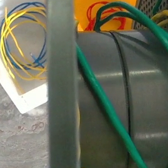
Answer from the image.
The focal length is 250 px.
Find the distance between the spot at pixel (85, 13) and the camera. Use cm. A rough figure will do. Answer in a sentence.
The z-distance from the camera to the spot at pixel (85, 13) is 43 cm.
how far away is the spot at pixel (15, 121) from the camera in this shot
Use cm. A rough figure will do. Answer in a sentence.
The camera is separated from the spot at pixel (15, 121) by 39 cm.
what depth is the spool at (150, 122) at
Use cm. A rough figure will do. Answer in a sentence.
In this image, the depth of the spool at (150, 122) is roughly 9 cm.
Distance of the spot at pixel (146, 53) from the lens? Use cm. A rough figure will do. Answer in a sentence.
From where the picture was taken, the spot at pixel (146, 53) is about 10 cm away.
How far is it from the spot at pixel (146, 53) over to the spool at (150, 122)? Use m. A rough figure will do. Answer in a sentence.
The spot at pixel (146, 53) and the spool at (150, 122) are 0.03 m apart.
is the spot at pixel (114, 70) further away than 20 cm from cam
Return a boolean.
False
